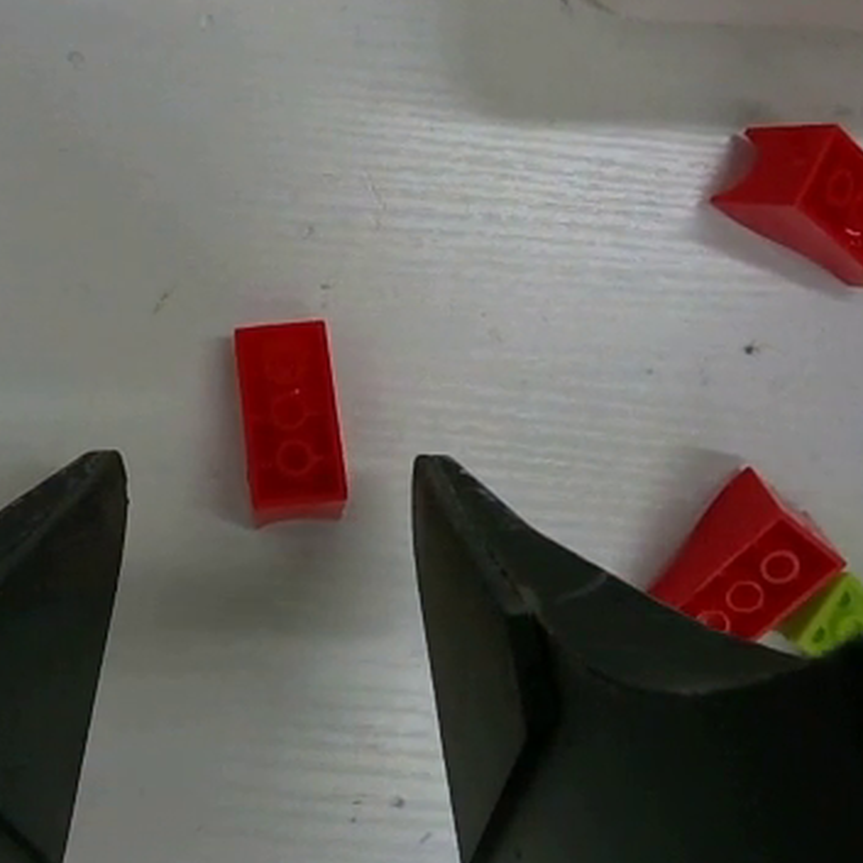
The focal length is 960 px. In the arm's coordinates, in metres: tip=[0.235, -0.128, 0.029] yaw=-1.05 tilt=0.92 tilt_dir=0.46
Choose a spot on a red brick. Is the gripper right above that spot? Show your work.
Red brick: pixel (292, 411)
Where the gripper would land: (280, 471)
Offset right in the picture ≈ 0.002 m
Offset up in the picture ≈ 0.009 m
Picture right, in the arm's axes = (cos(yaw), sin(yaw)) = (cos(-1.05), sin(-1.05)) = (0.498, -0.867)
Picture up, in the arm's axes = (-sin(yaw), cos(yaw)) = (0.867, 0.498)
Move = offset right × picture right + offset up × picture up = 0.002 × (0.498, -0.867) + 0.009 × (0.867, 0.498) = (0.009, 0.003) m
Goal = tip + move = (0.235, -0.128) + (0.009, 0.003) = (0.244, -0.125) m
Length of the move = √(0.009² + 0.003²) = 0.009 m
Lined up (within 0.02 m)? 0.009 < 0.02, so yes
